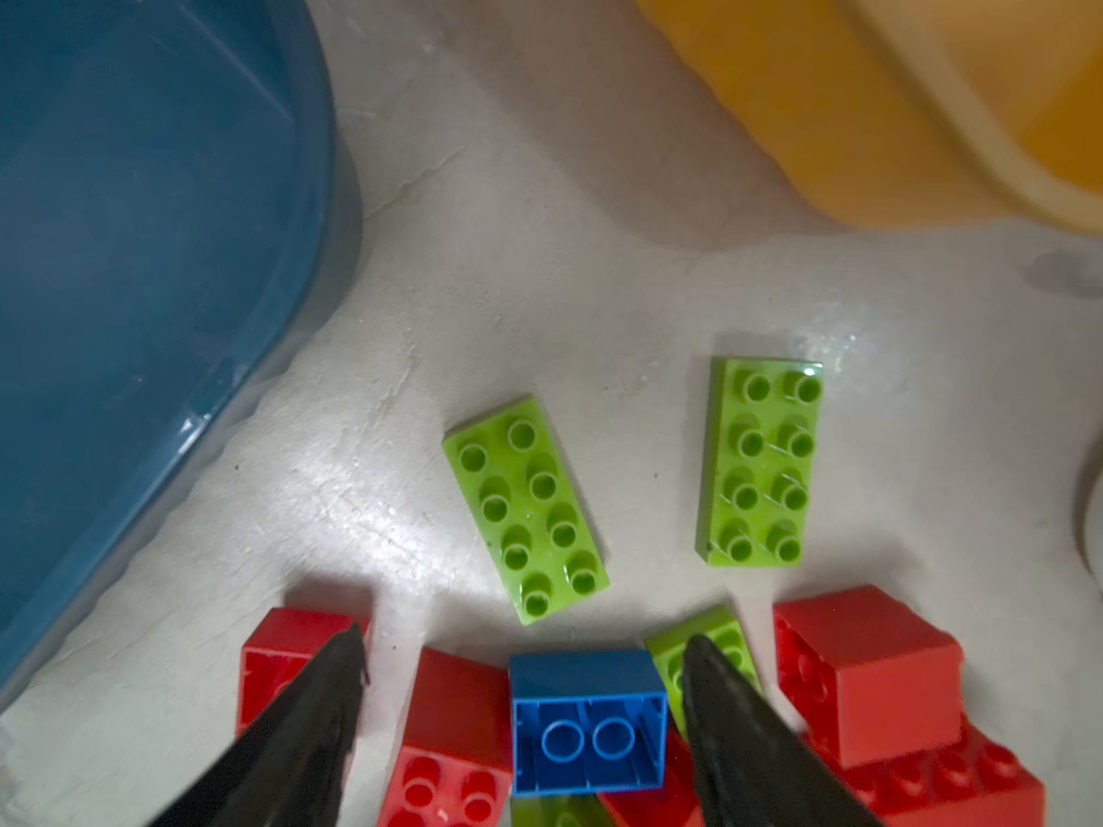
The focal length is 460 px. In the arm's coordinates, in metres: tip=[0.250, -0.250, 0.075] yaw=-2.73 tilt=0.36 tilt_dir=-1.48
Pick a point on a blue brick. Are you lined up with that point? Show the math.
Blue brick: pixel (586, 699)
Where the gripper would land: (509, 558)
Gap right in the image: about 0.022 m
Gap up in the image: about -0.040 m
Image right, in the arm's axes = (cos(yaw), sin(yaw)) = (cos(-2.73), sin(-2.73)) = (-0.916, -0.400)
Image up, in the arm's axes = (-sin(yaw), cos(yaw)) = (0.400, -0.916)
Move = gap right * image right + gap up * image up = 0.022 * (-0.916, -0.400) + (-0.040) * (0.400, -0.916) = (-0.036, 0.028) m
Goal = tip + move = (0.250, -0.250) + (-0.036, 0.028) = (0.214, -0.222) m
Length of the move = sqrt((-0.036)^2 + 0.028^2) = 0.046 m
Lined up (within 0.02 m)? 0.046 >= 0.02, so no
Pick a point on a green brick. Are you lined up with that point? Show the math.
Green brick: pixel (503, 457)
Where the gripper would land: (509, 558)
Gap right in the image: about -0.002 m
Gap up in the image: about 0.028 m
Image right, in the arm's axes = (cos(yaw), sin(yaw)) = (cos(-2.73), sin(-2.73)) = (-0.916, -0.400)
Image up, in the arm's axes = (-sin(yaw), cos(yaw)) = (0.400, -0.916)
Move = gap right * image right + gap up * image up = -0.002 * (-0.916, -0.400) + 0.028 * (0.400, -0.916) = (0.013, -0.025) m
Goal = tip + move = (0.250, -0.250) + (0.013, -0.025) = (0.263, -0.275) m
Length of the move = sqrt(0.013^2 + (-0.025)^2) = 0.028 m
Lined up (within 0.02 m)? 0.028 >= 0.02, so no
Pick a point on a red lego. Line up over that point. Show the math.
Red lego: pixel (453, 773)
Where the gripper would land: (509, 558)
Gap right in the image: about -0.018 m
Gap up in the image: about -0.050 m
Image right, in the arm's axes = (cos(yaw), sin(yaw)) = (cos(-2.73), sin(-2.73)) = (-0.916, -0.400)
Image up, in the arm's axes = (-sin(yaw), cos(yaw)) = (0.400, -0.916)
Move = gap right * image right + gap up * image up = -0.018 * (-0.916, -0.400) + (-0.050) * (0.400, -0.916) = (-0.004, 0.053) m
Goal = tip + move = (0.250, -0.250) + (-0.004, 0.053) = (0.246, -0.197) m
Length of the move = sqrt((-0.004)^2 + 0.053^2) = 0.053 m
Lined up to begin with (within 0.02 m)? 0.053 >= 0.02, so no
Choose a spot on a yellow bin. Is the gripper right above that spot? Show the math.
Yellow bin: pixel (926, 113)
Where the gripper would land: (509, 558)
Gap right in the image: about 0.073 m
Gap up in the image: about 0.100 m
Image right, in the arm's axes = (cos(yaw), sin(yaw)) = (cos(-2.73), sin(-2.73)) = (-0.916, -0.400)
Image up, in the arm's axes = (-sin(yaw), cos(yaw)) = (0.400, -0.916)
Move = gap right * image right + gap up * image up = 0.073 * (-0.916, -0.400) + 0.100 * (0.400, -0.916) = (-0.027, -0.121) m
Goal = tip + move = (0.250, -0.250) + (-0.027, -0.121) = (0.223, -0.371) m
Length of the move = sqrt((-0.027)^2 + (-0.121)^2) = 0.124 m
Lined up (within 0.02 m)? 0.124 >= 0.02, so no
